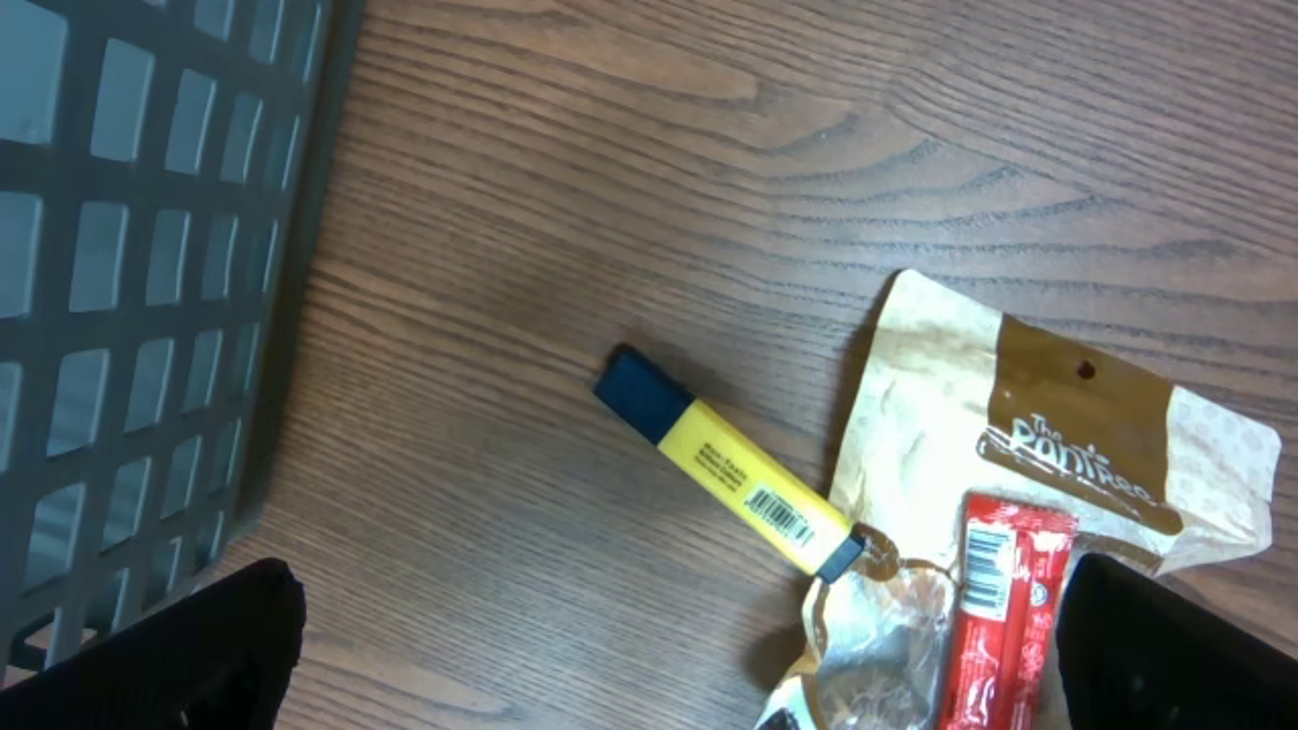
<question>After a quarter turn clockwise of the image, which of the red sachet at 1017,534 or the crinkled tan pouch at 998,412 lies closer to the left edge?</question>
<answer>The red sachet</answer>
<question>Which edge of the photo, left or right, is the red sachet at 1017,534 farther from?</question>
<answer>Left</answer>
<question>Suppose the crinkled tan pouch at 998,412 stays put and the yellow highlighter at 791,516 is blown away from it. Would the yellow highlighter at 791,516 drift to the right in the photo?</question>
<answer>No</answer>
<question>Would 'it's to the right of the crinkled tan pouch at 998,412' be a correct hint for locating the yellow highlighter at 791,516 in this photo?</question>
<answer>No</answer>
